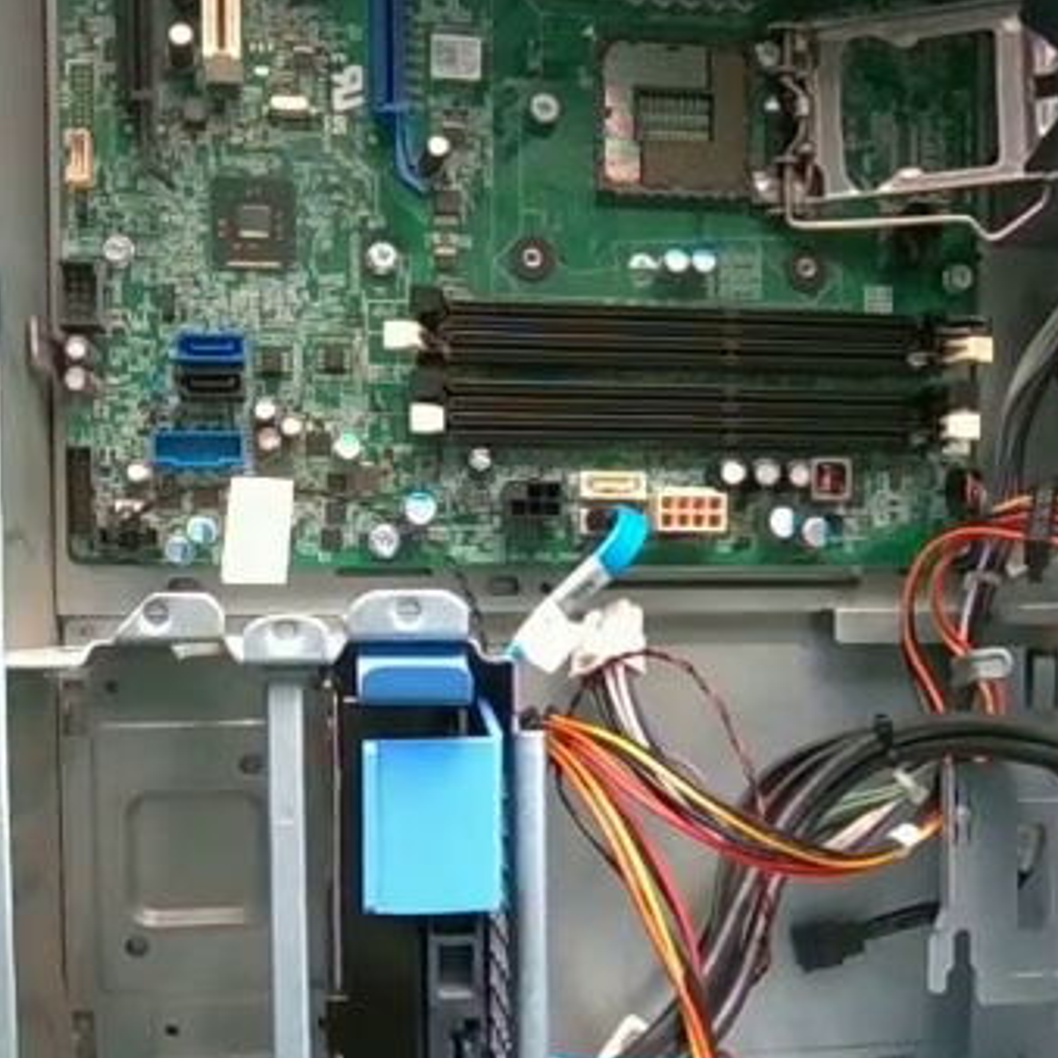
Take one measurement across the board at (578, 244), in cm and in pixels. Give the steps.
Physical size ≈ 24.3 cm
Edge pixels: (60, 244), (972, 244)
Apparent size = 972 − 60 = 912 px
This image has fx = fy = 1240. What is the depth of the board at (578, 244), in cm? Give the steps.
Distance from the camera = focal length × physical size / apparent size = 1240 × 24.3 / 912 = 33.0 cm
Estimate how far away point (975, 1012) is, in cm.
35.3
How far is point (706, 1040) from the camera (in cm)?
27.8
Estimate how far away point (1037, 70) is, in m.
0.314
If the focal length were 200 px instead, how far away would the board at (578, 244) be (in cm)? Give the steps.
Distance from the camera = focal length × physical size / apparent size = 200 × 24.3 / 912 = 5.3 cm
